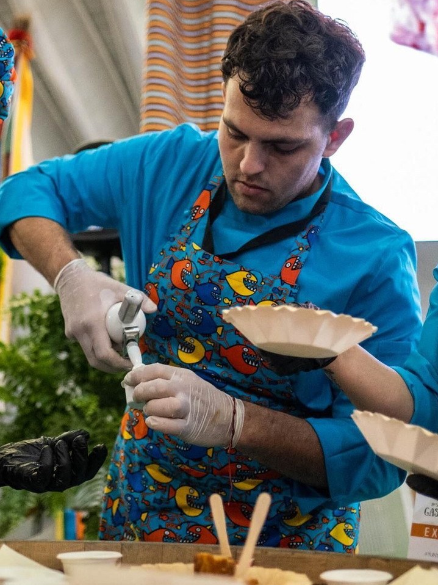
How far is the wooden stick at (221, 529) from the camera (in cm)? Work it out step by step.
Edges: (213, 493), (227, 557)
Real size ≈ 8.5 cm
Size in pixels = √((227 − 213)² + (557 − 493)²) = 66 px
Focal length ≈ 900 px
Distance from the camera = focal length × real size ÷ size in pixels = 900 × 8.5 ÷ 66 = 115.9 cm
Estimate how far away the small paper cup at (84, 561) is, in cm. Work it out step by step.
Edges: (61, 564), (120, 552)
Real size ≈ 7.4 cm
Size in pixels = √((120 − 61)² + (564 − 552)²) = 60 px
Distance from the camera = focal length × real size ÷ size in pixels = 900 × 7.4 ÷ 60 = 111.0 cm
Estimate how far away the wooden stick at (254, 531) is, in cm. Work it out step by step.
Edges: (267, 493), (238, 579)
Real size ≈ 10.9 cm
Size in pixels = √((267 − 238)² + (579 − 493)²) = 91 px
Distance from the camera = focal length × real size ÷ size in pixels = 900 × 10.9 ÷ 91 = 107.8 cm
